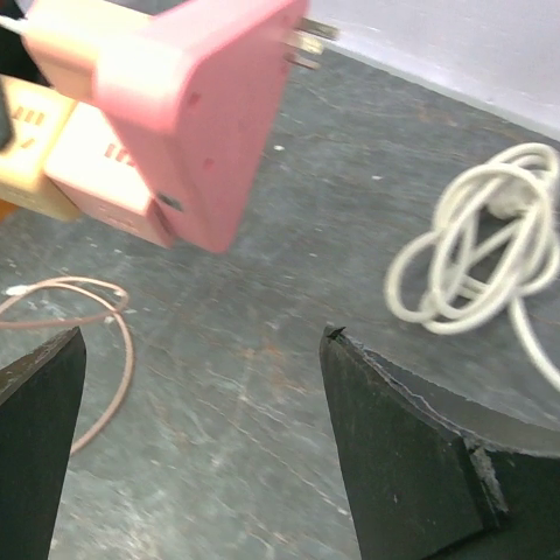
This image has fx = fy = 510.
Would you say my fingertips are to the left of the beige cube socket at (8, 169)? Reply YES or NO.
NO

Which way across the photo must the beige cube socket at (8, 169) be dragged so that it reaches the pink adapter at (190, 72)? Answer right or left.
right

does moving the pink adapter at (190, 72) to the beige cube socket at (8, 169) mean bringing it closer to the camera or farther from the camera?
farther

